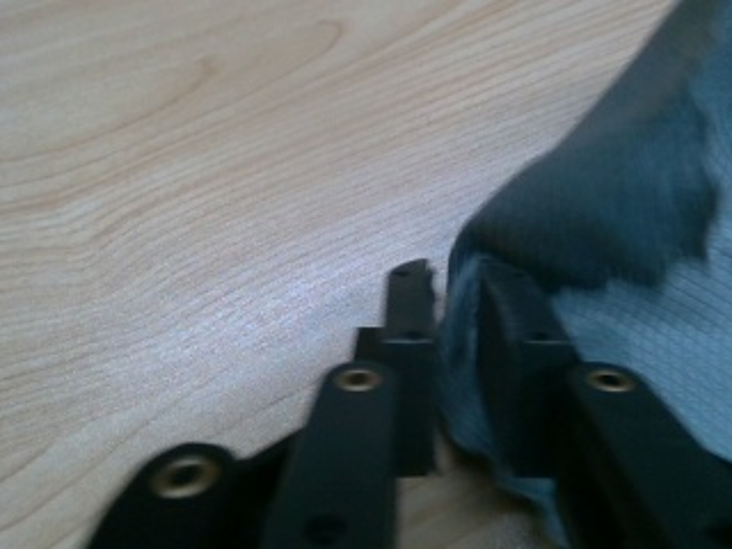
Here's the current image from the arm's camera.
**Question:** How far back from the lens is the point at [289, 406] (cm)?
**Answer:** about 11.5cm

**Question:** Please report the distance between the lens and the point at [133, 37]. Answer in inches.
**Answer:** about 6.4in

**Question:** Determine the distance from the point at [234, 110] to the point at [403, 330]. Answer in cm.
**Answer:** about 10.1cm

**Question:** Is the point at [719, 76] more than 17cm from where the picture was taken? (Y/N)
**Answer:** N

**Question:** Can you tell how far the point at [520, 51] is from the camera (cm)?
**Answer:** about 15.1cm

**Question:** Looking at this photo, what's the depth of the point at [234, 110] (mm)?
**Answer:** about 149mm

